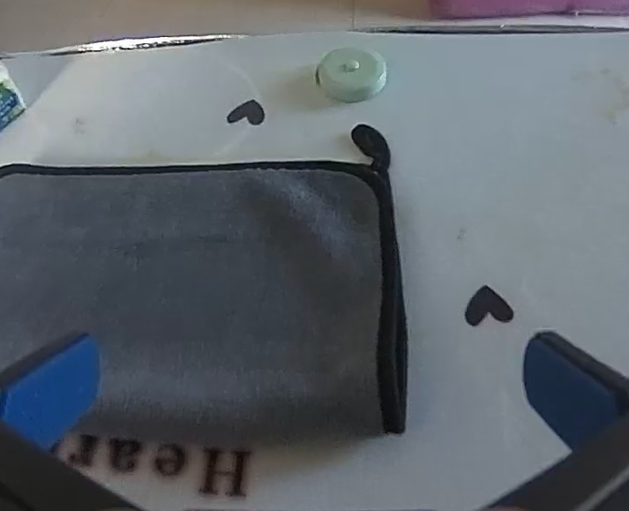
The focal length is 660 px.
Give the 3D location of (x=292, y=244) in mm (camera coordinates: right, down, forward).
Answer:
(-13, -7, 392)

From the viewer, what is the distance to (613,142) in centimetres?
42.2

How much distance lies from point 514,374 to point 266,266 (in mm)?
154

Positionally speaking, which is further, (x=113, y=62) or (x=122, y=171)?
(x=113, y=62)

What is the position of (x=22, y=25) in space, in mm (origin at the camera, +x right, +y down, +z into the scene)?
(-977, -741, 1929)

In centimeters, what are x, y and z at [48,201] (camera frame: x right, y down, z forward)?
(-18.5, -3.4, 43.2)

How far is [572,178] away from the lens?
0.409 m

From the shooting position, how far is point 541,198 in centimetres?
40.3

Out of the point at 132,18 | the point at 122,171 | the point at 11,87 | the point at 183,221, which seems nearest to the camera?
the point at 183,221

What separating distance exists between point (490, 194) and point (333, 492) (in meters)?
0.211

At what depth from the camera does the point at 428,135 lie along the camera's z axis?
445 mm

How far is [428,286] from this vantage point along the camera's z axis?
37.7 cm

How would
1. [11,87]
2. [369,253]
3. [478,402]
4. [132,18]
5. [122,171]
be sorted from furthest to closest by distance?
[132,18], [11,87], [122,171], [369,253], [478,402]

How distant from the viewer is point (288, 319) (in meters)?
0.359

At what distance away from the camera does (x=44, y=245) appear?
1.344 ft

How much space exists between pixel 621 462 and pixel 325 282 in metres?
0.302

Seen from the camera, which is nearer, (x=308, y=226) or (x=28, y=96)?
(x=308, y=226)

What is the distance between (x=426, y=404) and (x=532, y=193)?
159 mm

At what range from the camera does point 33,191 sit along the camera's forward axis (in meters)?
0.437

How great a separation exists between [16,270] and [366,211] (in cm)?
22.9

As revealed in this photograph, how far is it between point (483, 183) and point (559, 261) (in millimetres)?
75

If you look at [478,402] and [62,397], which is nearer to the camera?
[62,397]

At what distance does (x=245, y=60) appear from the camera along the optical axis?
1.680 ft
